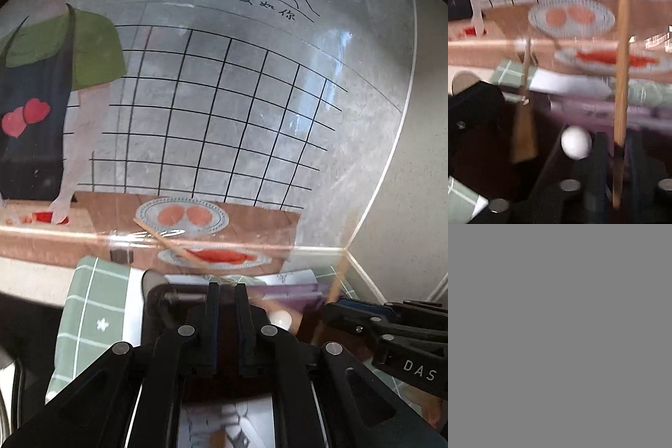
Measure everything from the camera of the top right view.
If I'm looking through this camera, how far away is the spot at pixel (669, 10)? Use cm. The spot at pixel (669, 10) sits about 20.1 cm away.
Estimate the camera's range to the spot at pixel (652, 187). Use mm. Maybe 81 mm.
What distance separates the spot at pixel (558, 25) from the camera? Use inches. Maybe 11.2 in.
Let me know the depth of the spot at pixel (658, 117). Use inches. That's 5.5 in.
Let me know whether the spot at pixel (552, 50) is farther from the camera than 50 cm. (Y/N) N
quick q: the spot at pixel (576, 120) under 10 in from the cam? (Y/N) Y
